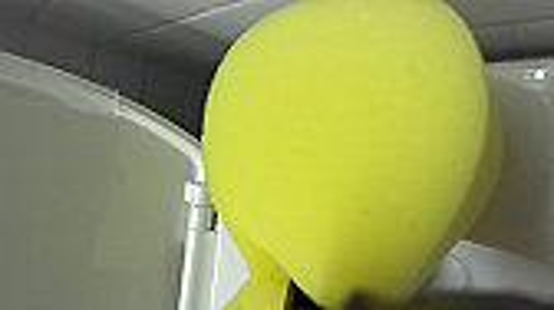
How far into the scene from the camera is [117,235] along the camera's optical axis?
242 millimetres

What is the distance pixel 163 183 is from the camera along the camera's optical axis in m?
0.262

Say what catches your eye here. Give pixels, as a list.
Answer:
- sponge (347, 150)

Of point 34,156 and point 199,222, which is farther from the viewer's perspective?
point 199,222

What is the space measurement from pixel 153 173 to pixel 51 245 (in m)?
0.091

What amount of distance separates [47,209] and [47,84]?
9.3 centimetres

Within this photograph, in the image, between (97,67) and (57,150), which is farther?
(97,67)

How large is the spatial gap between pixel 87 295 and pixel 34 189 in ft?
0.308

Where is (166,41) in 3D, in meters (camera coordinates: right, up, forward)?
(-0.119, 0.136, 0.334)

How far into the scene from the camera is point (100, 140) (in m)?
0.233

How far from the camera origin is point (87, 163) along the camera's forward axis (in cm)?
22.9

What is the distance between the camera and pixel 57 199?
0.715ft

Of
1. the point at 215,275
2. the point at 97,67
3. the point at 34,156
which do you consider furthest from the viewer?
the point at 97,67

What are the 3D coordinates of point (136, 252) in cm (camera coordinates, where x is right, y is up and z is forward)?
(-11.6, -8.3, 25.1)

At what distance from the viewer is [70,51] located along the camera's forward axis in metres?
0.435

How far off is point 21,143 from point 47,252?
0.272 ft

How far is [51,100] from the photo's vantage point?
21.3 cm

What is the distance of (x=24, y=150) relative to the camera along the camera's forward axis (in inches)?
8.09
